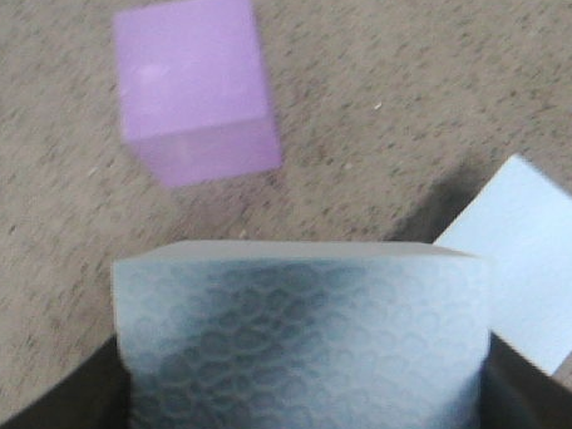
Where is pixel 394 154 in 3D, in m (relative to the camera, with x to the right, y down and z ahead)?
(0.053, -0.029, 0.300)

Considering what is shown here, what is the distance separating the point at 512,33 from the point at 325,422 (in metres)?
0.275

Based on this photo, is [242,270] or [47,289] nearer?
[242,270]

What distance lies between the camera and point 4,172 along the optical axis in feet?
1.032

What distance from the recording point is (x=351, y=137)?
0.998ft

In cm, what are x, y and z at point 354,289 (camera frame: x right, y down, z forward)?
(1.0, 1.1, 9.3)

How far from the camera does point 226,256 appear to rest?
0.315ft

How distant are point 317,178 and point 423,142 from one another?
2.16 inches

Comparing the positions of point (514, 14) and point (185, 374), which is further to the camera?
point (514, 14)

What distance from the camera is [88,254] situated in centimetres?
29.9

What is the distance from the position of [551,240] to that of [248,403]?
157 mm

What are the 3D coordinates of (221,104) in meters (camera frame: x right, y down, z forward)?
(-0.026, -0.044, 0.249)

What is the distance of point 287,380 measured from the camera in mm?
93

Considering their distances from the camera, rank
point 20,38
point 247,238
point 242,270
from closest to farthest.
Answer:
1. point 242,270
2. point 247,238
3. point 20,38

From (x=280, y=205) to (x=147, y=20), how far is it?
101 mm

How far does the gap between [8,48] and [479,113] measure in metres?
0.249

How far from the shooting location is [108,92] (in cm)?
32.2

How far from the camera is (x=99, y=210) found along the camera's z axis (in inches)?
11.99

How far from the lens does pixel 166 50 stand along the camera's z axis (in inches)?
10.14

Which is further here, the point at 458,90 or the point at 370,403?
the point at 458,90

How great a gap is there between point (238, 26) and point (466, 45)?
0.409 feet

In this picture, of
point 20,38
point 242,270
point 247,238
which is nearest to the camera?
point 242,270

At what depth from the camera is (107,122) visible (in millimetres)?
318
